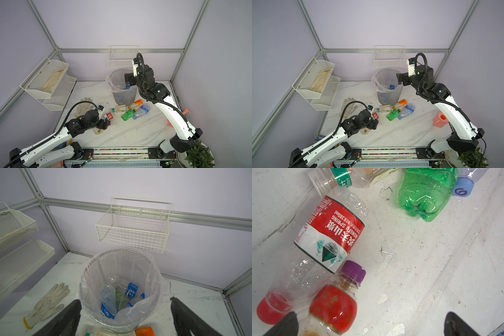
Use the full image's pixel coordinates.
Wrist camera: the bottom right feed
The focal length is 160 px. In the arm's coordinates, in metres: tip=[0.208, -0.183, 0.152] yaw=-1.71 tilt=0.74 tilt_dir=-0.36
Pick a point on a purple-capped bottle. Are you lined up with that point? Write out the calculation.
Purple-capped bottle: pixel (333, 310)
Spot straight below the gripper: (355, 299)
Error right in the image ≈ -0.024 m
Error up in the image ≈ -0.007 m
Image right, in the arm's axes = (cos(yaw), sin(yaw)) = (cos(-1.71), sin(-1.71)) = (-0.139, -0.990)
Image up, in the arm's axes = (-sin(yaw), cos(yaw)) = (0.990, -0.139)
Move = error right * image right + error up * image up = -0.024 * (-0.139, -0.990) + (-0.007) * (0.990, -0.139) = (-0.004, 0.025) m
Goal = tip + move = (0.208, -0.183) + (-0.004, 0.025) = (0.204, -0.158) m
Distance to move = sqrt((-0.004)^2 + 0.025^2) = 0.025 m
Lined up (within 0.02 m)? 0.025 >= 0.02, so no
